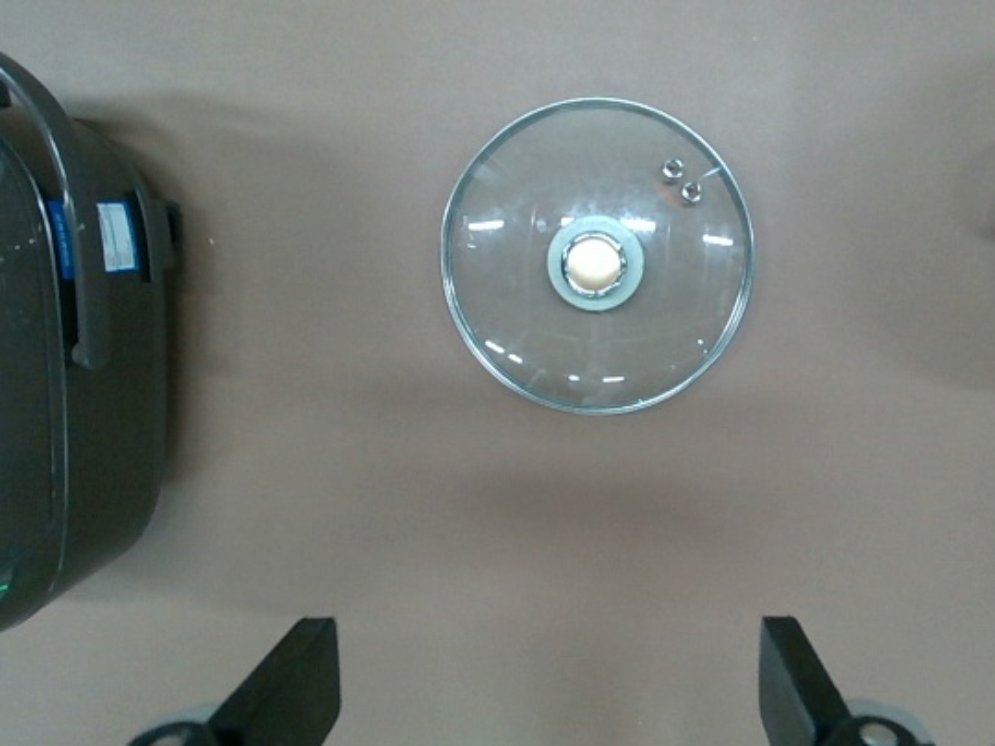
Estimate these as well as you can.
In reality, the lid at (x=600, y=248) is 0.238m wide.
